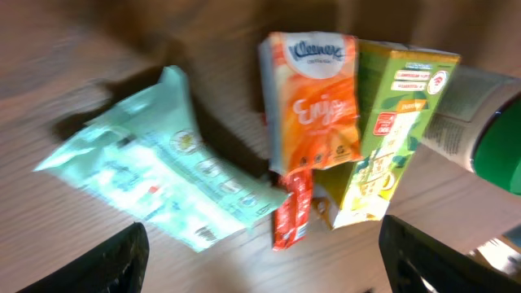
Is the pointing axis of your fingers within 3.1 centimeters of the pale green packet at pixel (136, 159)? No.
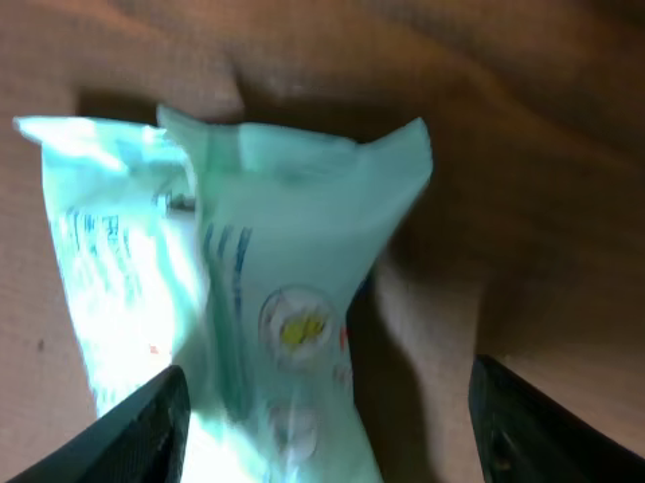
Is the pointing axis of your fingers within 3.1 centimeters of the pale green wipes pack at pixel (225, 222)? No.
